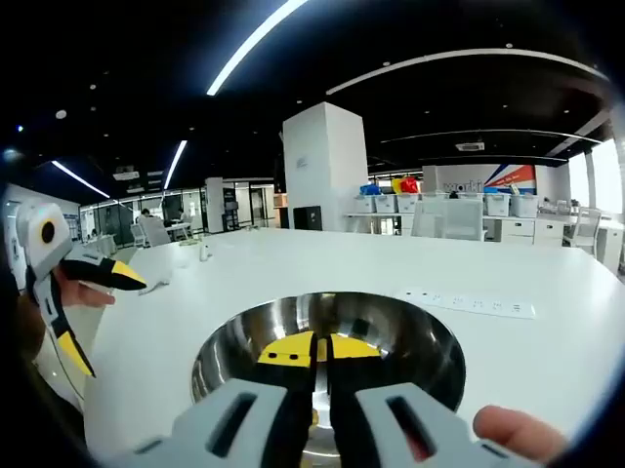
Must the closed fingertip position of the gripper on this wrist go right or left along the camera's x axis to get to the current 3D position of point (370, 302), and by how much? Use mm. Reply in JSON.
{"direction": "right", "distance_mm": 41}

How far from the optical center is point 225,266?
661 mm

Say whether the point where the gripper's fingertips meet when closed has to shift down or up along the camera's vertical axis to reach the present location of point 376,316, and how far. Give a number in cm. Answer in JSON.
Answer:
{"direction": "down", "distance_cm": 3.0}

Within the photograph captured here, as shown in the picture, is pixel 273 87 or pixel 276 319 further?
pixel 273 87

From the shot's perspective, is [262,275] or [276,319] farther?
[262,275]

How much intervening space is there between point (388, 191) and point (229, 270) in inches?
89.82

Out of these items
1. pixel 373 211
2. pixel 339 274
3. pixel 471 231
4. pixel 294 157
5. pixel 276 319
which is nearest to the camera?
pixel 276 319

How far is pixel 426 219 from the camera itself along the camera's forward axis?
3.772 ft

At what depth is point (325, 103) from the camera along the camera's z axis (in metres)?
2.661

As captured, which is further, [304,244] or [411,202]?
[411,202]

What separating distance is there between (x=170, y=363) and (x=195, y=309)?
0.573ft

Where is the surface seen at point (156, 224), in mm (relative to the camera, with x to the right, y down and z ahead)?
(-1804, -114, 1712)

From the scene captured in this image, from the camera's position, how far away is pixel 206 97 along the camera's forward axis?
7.210 ft

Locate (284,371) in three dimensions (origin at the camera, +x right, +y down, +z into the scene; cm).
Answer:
(-1.4, 5.3, 6.6)

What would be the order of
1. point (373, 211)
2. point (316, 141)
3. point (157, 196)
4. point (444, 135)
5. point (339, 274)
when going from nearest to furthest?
point (339, 274) < point (373, 211) < point (316, 141) < point (444, 135) < point (157, 196)

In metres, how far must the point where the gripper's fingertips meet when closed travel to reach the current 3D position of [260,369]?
0.072

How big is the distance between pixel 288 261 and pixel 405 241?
0.522m

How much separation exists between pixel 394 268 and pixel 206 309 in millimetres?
478

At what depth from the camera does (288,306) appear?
219 millimetres

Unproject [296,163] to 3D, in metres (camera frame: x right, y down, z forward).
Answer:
(-0.418, -1.173, 3.200)

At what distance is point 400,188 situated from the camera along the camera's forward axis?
87.03 inches

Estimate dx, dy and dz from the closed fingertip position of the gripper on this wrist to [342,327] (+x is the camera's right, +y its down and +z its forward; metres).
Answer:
(0.011, 0.045, 0.081)

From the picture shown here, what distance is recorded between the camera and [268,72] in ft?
6.485

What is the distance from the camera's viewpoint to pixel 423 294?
36.6 centimetres

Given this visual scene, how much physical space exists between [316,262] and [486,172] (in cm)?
831.1

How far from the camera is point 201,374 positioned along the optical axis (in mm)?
102

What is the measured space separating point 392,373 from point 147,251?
1577 mm
